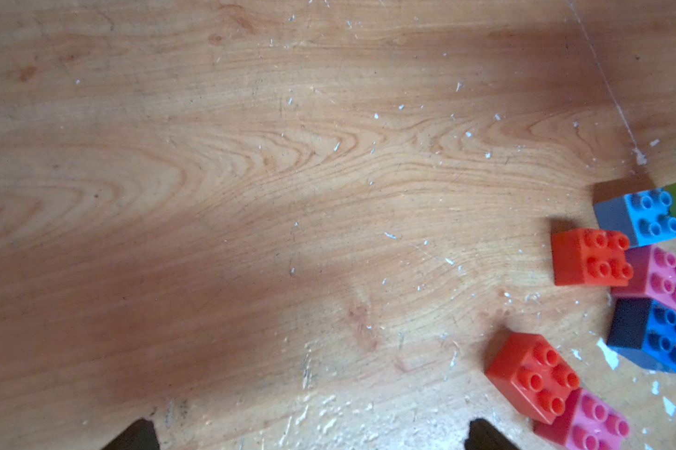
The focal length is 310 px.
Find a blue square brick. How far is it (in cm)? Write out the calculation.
Pixel: (650, 335)
Opposite edges: (645, 368), (661, 303)
Apparent size = √((661 - 645)² + (368 - 303)²) = 67 px
True size ≈ 3.8 cm
Distance = focal length × true size / apparent size = 310 × 3.8 / 67 = 17.6 cm
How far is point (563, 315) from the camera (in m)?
0.196
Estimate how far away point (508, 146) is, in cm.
20.7
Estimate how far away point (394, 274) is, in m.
0.178
